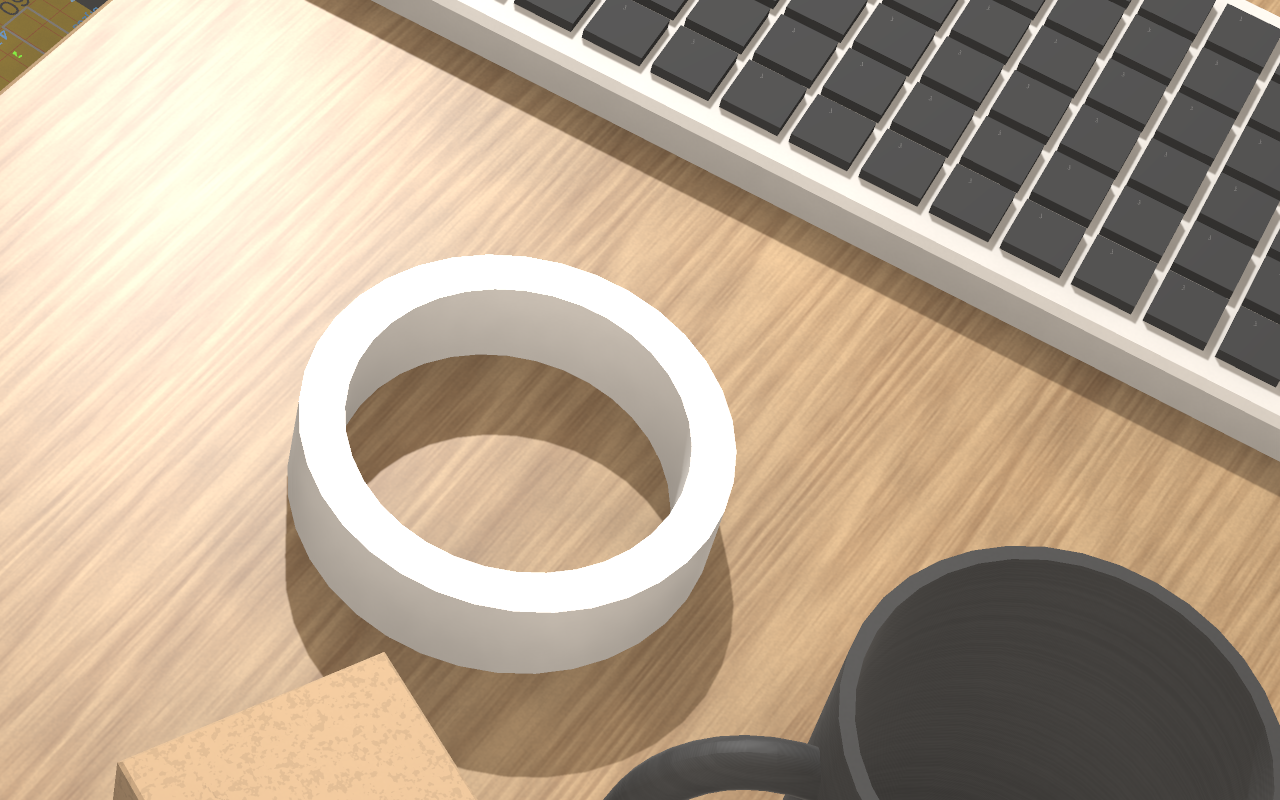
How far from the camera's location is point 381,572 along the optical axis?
666mm

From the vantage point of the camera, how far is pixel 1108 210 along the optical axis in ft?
2.546

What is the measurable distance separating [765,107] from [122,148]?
154mm

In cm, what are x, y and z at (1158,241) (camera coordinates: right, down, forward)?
(12.5, -3.8, 76.9)

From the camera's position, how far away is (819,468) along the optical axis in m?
0.729

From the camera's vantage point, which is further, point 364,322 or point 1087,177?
point 1087,177

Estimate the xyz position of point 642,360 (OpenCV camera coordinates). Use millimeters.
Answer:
(1, -9, 713)

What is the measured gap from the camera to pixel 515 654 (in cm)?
67.5

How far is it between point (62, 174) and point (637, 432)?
147mm

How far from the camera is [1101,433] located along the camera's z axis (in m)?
0.752

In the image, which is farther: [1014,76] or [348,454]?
[1014,76]

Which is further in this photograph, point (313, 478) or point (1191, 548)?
point (1191, 548)

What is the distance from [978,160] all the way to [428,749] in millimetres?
227

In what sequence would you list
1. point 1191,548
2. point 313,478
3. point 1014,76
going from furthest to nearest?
point 1014,76 > point 1191,548 > point 313,478

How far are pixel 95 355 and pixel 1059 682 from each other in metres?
0.230

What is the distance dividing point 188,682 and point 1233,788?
0.216 meters

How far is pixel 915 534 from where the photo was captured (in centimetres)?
72.3

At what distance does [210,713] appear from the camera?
66.1 centimetres

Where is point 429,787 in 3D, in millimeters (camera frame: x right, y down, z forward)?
(-42, 76, 629)

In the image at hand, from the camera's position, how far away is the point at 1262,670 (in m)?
0.719

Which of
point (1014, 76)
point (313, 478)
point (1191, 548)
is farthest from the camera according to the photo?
point (1014, 76)

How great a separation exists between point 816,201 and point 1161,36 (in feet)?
0.366

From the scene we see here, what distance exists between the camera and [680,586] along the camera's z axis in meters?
0.686
